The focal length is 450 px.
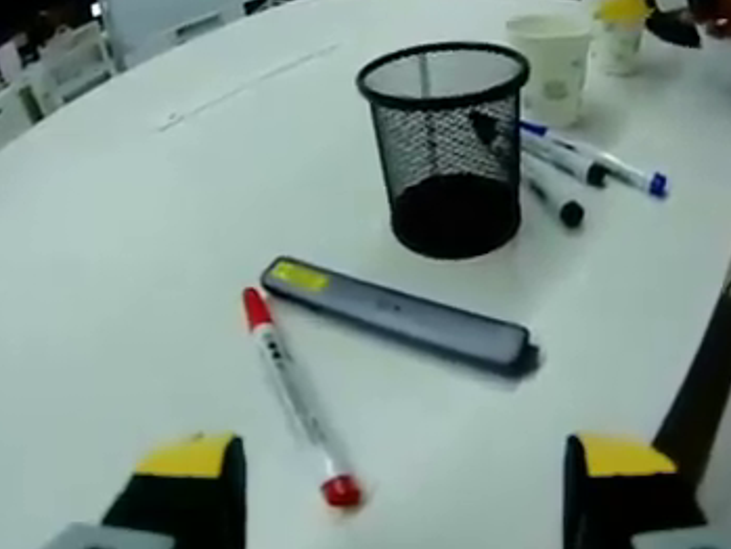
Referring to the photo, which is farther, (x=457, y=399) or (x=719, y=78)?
(x=719, y=78)

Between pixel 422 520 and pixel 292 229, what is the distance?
20.4 cm

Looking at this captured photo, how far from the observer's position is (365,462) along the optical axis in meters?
0.174

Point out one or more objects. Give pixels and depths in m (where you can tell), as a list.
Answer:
- dark laser pointer [392,319]: 0.209 m
- paper cup [554,66]: 0.282 m
- white oval table [118,239]: 0.338 m
- red-capped whiteboard marker [292,401]: 0.185 m
- black mesh pen holder [440,151]

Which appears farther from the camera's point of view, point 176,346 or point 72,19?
point 72,19

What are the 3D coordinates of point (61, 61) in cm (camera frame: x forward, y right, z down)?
(240.4, -230.0, -146.6)

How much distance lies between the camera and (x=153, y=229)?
0.337 meters

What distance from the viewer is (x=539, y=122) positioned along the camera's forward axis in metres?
0.329

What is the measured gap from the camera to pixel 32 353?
0.850ft

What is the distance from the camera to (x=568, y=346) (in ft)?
0.620

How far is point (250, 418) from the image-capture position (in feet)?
0.652

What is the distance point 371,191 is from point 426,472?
20.0 cm

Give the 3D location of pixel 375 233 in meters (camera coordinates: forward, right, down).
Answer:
(0.275, 0.006, -0.025)

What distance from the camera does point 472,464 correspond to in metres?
0.163

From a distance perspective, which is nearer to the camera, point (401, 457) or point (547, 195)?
point (401, 457)

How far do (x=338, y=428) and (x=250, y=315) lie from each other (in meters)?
0.079

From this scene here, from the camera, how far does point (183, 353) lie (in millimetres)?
235

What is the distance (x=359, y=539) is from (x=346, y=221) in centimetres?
19.7
